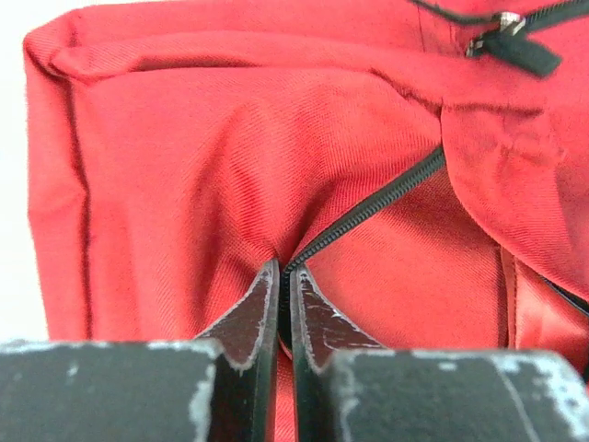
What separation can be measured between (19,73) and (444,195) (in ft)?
0.944

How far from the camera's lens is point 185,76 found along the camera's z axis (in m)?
0.164

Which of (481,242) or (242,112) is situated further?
(481,242)

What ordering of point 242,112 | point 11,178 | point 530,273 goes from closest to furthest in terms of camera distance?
point 242,112, point 530,273, point 11,178

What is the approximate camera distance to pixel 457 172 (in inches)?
6.60

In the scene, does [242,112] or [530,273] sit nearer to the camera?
[242,112]

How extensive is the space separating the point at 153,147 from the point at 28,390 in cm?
14.6

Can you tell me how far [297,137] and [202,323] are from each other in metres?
0.086

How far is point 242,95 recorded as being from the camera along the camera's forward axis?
160 mm

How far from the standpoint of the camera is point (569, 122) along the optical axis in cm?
17.9

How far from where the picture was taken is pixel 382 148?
0.551ft

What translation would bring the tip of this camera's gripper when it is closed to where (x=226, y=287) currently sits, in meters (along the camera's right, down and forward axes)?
(-0.025, 0.009, 0.019)

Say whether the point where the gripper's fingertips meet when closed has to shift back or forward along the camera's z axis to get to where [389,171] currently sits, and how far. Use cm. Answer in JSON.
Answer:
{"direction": "forward", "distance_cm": 2.1}

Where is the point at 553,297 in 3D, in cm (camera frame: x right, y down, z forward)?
(12.0, 3.6, 18.3)

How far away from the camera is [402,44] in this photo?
0.594 feet

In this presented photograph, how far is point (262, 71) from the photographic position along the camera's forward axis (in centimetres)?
16.2

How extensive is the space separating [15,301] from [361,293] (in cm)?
26.3

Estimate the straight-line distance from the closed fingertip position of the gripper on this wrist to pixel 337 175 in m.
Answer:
0.047

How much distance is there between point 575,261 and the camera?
170mm

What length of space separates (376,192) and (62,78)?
0.150 m

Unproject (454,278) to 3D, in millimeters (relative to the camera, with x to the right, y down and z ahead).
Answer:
(75, 27, 188)

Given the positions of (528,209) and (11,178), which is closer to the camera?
(528,209)

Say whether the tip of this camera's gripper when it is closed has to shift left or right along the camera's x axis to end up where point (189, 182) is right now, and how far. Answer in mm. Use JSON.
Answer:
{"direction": "left", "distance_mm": 39}

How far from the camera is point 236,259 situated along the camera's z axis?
16.9 cm

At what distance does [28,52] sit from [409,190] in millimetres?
177

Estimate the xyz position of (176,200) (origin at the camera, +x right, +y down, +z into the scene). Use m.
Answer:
(-0.048, -0.008, 0.162)

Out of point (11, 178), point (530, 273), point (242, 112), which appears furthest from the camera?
point (11, 178)
